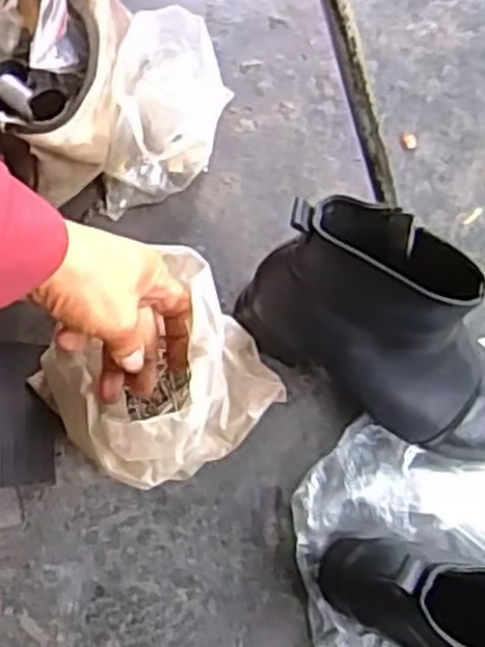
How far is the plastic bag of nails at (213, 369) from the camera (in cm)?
53.5
